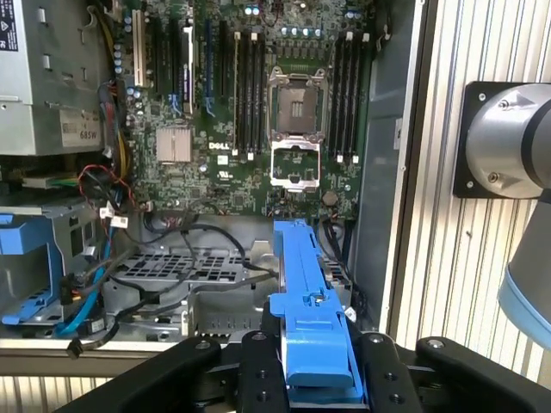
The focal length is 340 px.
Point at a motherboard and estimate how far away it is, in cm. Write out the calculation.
Location: (245, 92)
Edges: (124, 109), (368, 109)
Apparent size = 368 − 124 = 244 px
Actual size ≈ 31.8 cm
Depth = focal length × actual size ÷ apparent size = 340 × 31.8 ÷ 244 = 44.3 cm
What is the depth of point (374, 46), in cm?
42.5
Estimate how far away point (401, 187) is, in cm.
31.8
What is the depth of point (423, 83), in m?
0.296
